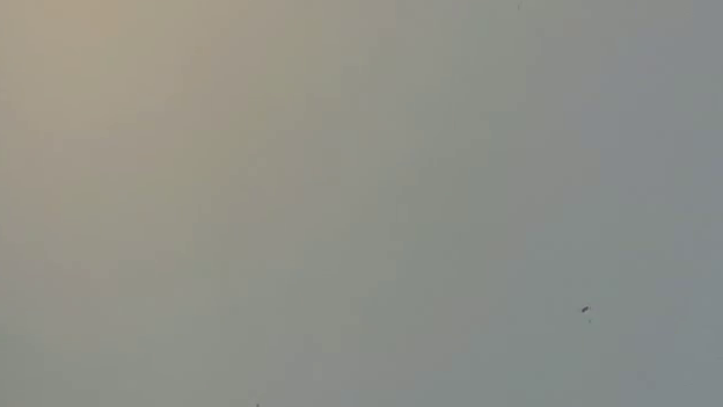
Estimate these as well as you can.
The camera is separated from the point at [257, 208] by 757 millimetres.
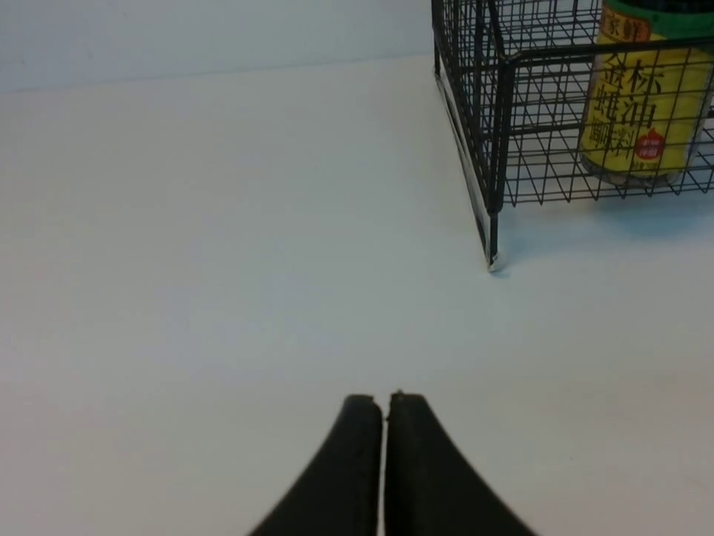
The camera is separated from the point at [184, 444] by 285 millimetres.
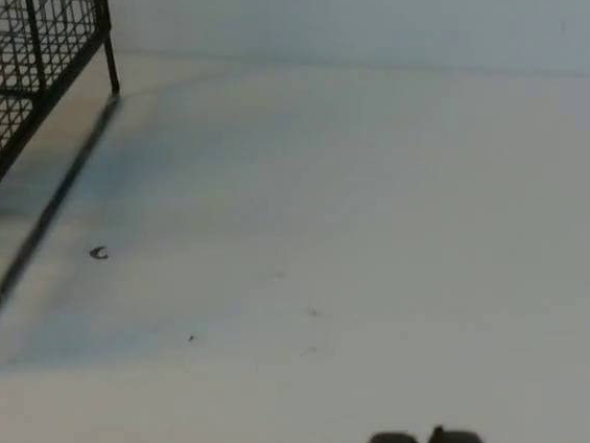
The camera is separated from the point at [34, 222] by 451 millimetres.
